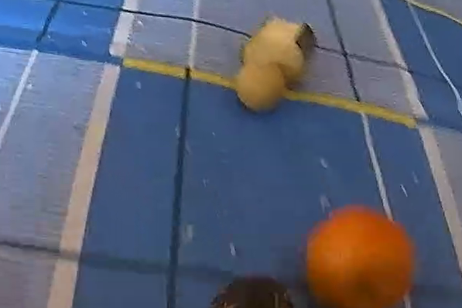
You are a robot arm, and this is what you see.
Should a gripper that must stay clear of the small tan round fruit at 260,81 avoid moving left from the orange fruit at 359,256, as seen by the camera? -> Yes
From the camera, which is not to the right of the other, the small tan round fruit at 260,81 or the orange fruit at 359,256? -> The small tan round fruit
